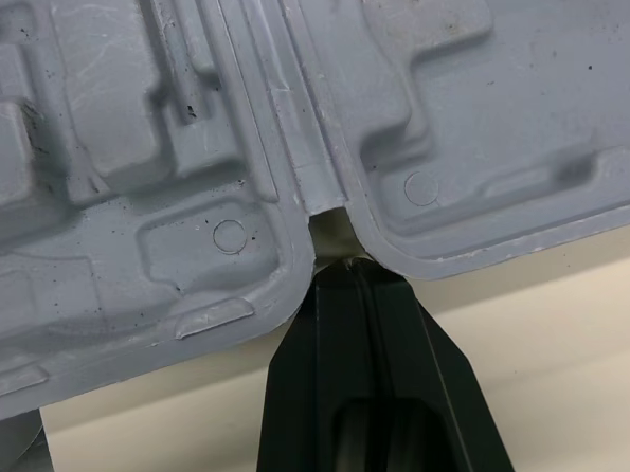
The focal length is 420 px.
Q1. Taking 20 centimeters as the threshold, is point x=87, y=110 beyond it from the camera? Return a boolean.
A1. False

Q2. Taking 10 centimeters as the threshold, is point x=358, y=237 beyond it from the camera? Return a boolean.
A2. False

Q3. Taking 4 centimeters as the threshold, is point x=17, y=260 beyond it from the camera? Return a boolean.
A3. True

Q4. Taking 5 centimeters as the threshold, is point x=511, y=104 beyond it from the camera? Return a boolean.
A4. True

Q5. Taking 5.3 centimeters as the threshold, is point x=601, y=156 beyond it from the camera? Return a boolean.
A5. True

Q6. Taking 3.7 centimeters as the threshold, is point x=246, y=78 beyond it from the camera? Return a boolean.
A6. True

